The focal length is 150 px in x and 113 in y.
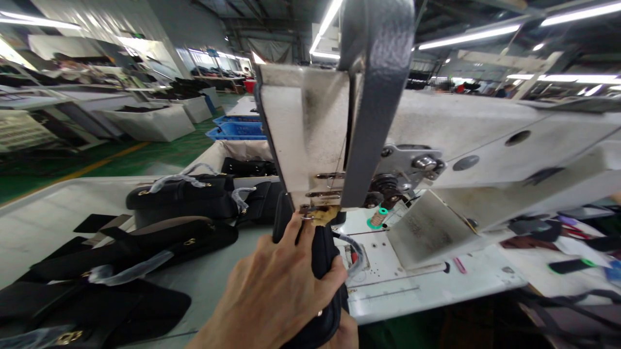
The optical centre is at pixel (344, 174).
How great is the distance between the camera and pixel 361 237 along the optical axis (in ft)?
1.854

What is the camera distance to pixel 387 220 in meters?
0.625

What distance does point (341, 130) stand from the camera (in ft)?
0.299

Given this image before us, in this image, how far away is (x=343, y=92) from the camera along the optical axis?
0.265 feet

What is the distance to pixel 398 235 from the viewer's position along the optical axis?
19.44 inches

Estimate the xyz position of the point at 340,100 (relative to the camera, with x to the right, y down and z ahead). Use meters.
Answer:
(-0.002, -0.053, 0.082)

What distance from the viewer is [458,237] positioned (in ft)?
0.936

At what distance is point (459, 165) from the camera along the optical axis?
130mm

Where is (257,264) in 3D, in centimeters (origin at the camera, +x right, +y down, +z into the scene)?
(-8.3, 11.7, 14.7)

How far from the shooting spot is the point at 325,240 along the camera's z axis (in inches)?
8.52

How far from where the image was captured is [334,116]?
0.281 feet
